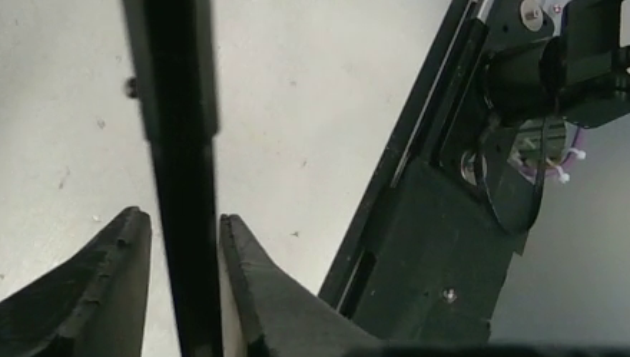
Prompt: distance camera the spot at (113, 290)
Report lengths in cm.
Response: 9.1 centimeters

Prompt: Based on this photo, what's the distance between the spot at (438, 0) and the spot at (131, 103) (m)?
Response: 0.293 meters

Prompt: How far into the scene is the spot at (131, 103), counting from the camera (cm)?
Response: 37.5 centimeters

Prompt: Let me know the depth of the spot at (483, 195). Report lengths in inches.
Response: 21.5 inches

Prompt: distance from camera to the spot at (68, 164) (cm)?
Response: 34.9 centimeters

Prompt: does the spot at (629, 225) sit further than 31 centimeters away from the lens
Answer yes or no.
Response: yes

